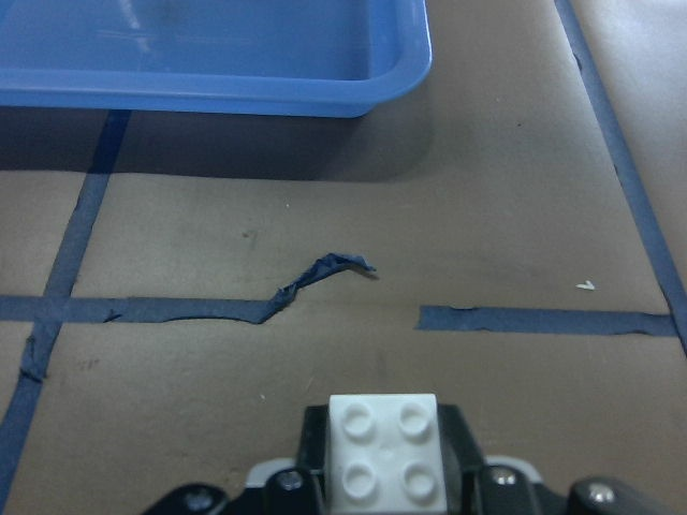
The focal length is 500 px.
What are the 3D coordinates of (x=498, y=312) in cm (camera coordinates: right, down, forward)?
(5.9, 2.1, 19.3)

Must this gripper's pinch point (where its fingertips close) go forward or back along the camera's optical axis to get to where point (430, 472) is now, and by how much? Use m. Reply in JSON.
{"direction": "back", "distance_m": 0.024}

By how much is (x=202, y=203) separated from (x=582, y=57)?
22.5cm

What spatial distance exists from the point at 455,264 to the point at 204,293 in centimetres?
10.0

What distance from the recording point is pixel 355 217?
0.697ft

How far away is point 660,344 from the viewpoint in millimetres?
190

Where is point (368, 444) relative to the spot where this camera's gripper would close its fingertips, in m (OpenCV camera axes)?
(-0.005, -0.005, -0.021)

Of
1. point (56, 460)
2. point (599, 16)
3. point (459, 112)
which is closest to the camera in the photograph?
point (56, 460)

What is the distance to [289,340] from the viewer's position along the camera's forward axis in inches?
7.17

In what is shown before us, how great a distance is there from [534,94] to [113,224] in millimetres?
214

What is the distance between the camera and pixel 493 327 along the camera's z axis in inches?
7.47

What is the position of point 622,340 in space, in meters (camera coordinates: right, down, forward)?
(0.105, 0.032, 0.190)

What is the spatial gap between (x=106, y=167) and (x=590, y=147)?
226 millimetres

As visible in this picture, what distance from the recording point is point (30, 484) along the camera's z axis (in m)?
0.153

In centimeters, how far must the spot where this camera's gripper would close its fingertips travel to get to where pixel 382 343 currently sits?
3.5

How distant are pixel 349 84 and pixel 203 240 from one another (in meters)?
0.088

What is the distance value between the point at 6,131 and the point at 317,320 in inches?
6.62

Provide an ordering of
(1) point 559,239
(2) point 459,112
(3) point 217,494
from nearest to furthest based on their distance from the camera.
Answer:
1. (3) point 217,494
2. (1) point 559,239
3. (2) point 459,112

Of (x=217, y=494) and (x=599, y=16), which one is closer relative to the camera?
(x=217, y=494)

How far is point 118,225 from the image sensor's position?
20.3 cm

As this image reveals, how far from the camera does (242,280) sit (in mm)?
194

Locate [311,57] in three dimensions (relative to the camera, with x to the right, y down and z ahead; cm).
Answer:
(-1.8, -10.6, 26.4)

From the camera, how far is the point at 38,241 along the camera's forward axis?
19.7cm

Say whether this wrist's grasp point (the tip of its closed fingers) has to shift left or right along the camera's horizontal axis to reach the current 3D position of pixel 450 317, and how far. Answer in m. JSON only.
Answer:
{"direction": "right", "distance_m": 0.028}

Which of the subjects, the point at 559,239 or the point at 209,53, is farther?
the point at 209,53

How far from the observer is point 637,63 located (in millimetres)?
281

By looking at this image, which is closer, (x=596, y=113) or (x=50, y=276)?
(x=50, y=276)
